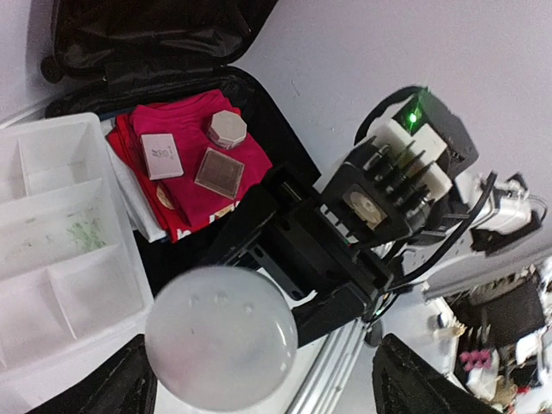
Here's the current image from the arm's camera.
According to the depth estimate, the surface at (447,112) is 18 centimeters from the camera.
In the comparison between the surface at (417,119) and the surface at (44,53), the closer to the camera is the surface at (417,119).
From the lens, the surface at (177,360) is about 8 centimeters away.
